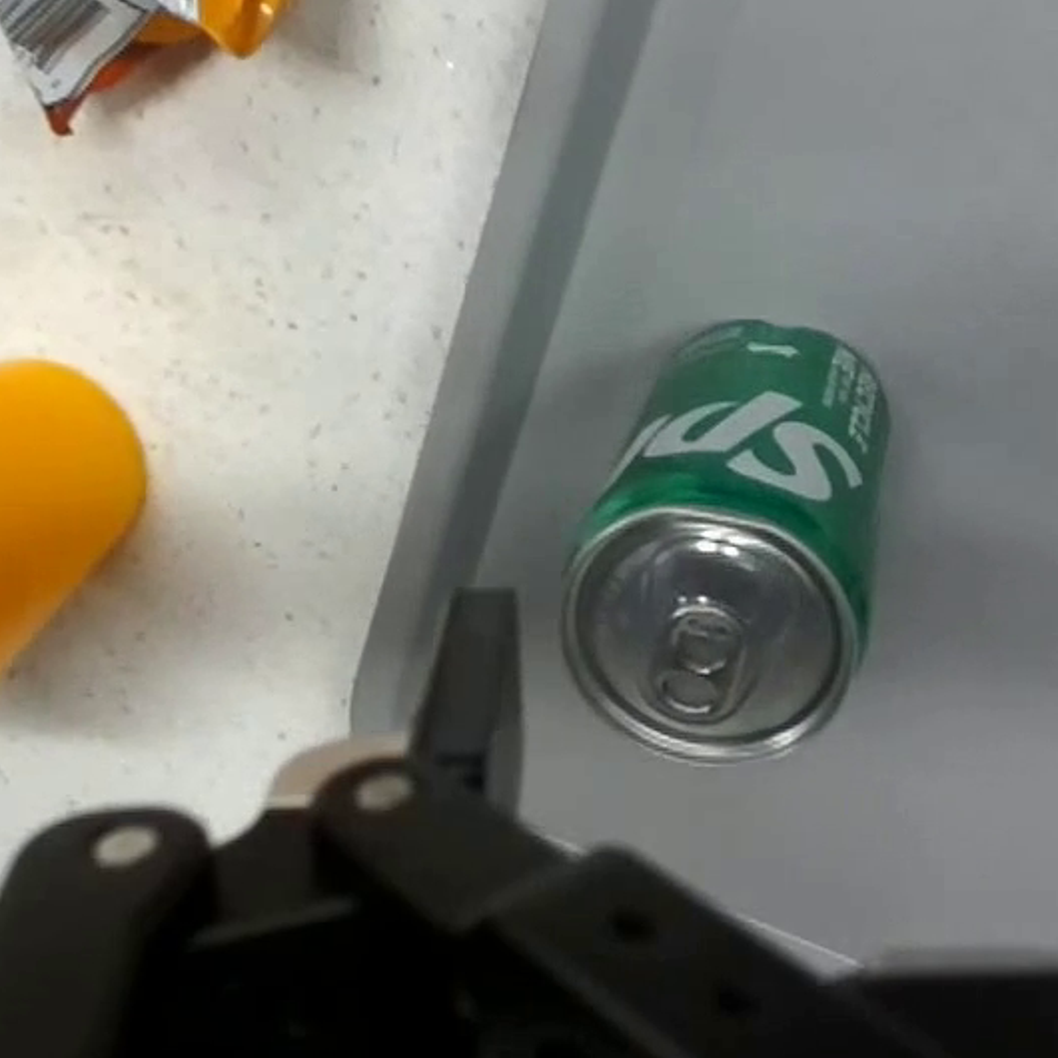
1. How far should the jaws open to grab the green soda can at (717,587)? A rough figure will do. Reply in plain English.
For the green soda can at (717,587), the width is 5 centimetres.
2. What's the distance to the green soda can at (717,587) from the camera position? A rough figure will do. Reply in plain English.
The range from the camera to the green soda can at (717,587) is 26 centimetres.
